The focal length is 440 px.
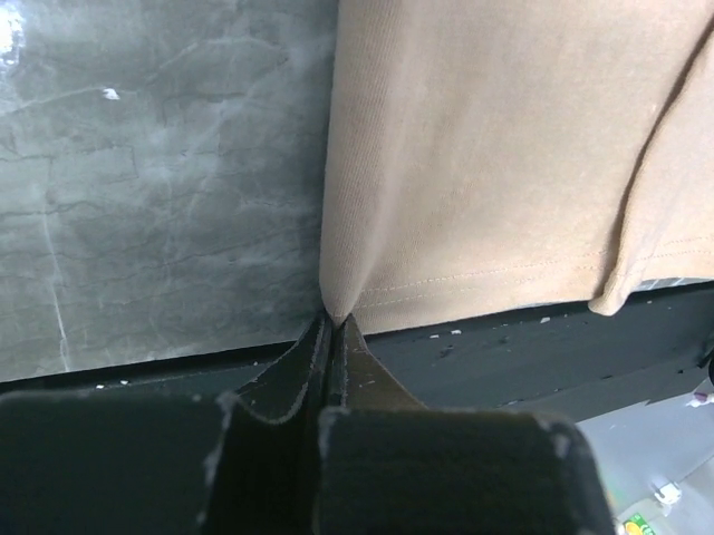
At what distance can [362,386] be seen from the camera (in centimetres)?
8.5

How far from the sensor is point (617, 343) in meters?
0.255

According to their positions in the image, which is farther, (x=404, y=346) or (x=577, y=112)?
(x=404, y=346)

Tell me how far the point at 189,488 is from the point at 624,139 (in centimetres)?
16.6

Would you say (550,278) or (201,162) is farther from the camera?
(550,278)

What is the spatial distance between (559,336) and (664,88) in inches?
4.92

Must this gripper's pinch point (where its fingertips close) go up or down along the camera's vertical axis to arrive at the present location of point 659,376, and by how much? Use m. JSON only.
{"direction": "down", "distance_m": 0.060}

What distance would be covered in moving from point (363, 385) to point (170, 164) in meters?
0.066

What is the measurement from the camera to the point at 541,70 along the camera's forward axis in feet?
0.386

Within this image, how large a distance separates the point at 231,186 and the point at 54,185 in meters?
0.038

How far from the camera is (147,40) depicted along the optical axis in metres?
0.084

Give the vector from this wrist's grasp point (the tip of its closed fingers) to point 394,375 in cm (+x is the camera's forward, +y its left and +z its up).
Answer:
(3.7, -2.2, -2.7)

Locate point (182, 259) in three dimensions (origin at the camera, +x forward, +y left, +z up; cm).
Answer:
(11.7, 4.6, 0.3)

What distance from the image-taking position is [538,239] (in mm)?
162

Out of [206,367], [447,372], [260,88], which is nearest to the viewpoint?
[260,88]

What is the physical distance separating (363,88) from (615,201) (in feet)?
0.390

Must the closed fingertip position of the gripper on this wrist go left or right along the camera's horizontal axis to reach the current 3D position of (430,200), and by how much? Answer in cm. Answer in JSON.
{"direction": "right", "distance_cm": 2.8}

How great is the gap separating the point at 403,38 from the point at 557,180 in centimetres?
7.9

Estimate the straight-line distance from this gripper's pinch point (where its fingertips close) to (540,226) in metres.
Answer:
0.081

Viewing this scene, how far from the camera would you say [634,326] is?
0.816ft

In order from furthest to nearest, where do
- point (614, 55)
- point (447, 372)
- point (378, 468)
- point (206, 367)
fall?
point (447, 372) > point (206, 367) > point (614, 55) > point (378, 468)

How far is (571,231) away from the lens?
6.56 inches

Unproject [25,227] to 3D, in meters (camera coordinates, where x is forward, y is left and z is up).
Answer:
(0.097, 0.074, 0.010)

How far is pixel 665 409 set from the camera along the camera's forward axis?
0.386 metres

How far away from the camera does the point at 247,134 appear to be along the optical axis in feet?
0.337

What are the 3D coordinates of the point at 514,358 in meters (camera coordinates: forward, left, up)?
(0.218, -0.080, -0.044)

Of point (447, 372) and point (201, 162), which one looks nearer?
point (201, 162)
